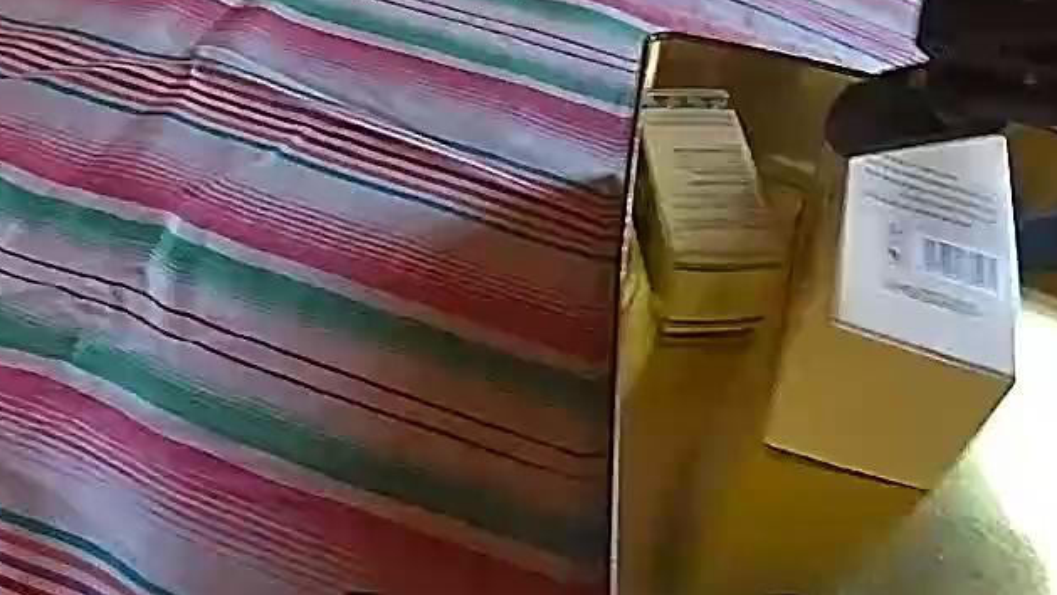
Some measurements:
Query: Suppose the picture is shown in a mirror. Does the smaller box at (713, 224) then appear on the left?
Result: Yes.
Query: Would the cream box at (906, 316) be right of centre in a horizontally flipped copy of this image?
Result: No.
